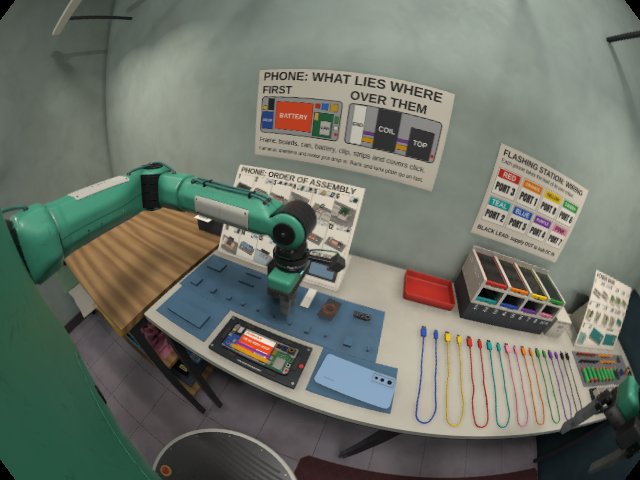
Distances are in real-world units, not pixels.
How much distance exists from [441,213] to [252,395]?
3.997ft

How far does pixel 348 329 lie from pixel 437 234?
0.421 m

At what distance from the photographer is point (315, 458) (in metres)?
0.756

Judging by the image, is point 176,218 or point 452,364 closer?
point 452,364

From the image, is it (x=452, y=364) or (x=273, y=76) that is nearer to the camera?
(x=452, y=364)

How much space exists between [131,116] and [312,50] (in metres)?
1.082

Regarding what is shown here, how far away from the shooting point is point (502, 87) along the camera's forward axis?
1.344ft

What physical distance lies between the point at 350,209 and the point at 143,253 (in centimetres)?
73.1

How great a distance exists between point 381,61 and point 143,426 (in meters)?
1.821

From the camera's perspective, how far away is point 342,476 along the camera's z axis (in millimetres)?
678

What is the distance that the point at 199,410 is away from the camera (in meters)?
0.818

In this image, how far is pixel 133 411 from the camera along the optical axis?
72.1 centimetres

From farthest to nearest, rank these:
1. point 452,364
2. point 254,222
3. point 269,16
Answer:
point 269,16 > point 452,364 > point 254,222

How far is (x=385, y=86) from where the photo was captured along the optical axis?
0.533 meters

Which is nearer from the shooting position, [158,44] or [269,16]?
[269,16]

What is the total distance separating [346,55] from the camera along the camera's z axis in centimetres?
52.0

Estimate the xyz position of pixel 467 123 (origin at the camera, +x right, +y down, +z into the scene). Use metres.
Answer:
(0.412, -0.325, 0.505)

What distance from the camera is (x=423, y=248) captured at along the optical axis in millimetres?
735

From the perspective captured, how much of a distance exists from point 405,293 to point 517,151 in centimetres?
55.3

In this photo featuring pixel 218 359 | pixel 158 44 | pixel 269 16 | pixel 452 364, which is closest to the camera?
pixel 218 359

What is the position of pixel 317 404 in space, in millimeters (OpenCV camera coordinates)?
(-5, 319, 376)

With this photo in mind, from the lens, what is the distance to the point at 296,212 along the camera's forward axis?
372mm

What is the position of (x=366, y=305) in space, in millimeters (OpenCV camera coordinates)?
(129, 181, 622)
